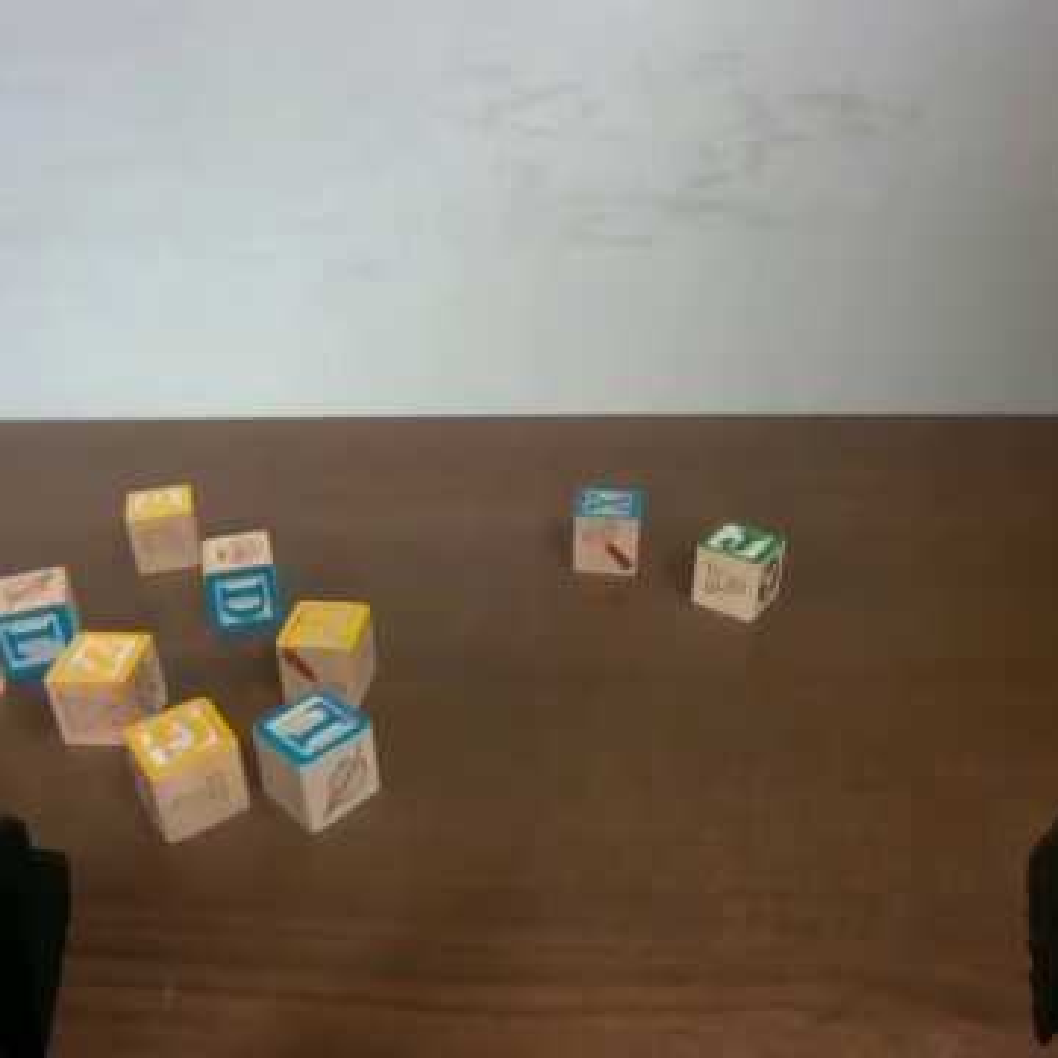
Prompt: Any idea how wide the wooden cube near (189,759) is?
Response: 1.3 in

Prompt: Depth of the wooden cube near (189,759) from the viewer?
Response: 12.3 in

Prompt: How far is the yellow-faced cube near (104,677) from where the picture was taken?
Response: 13.8 in

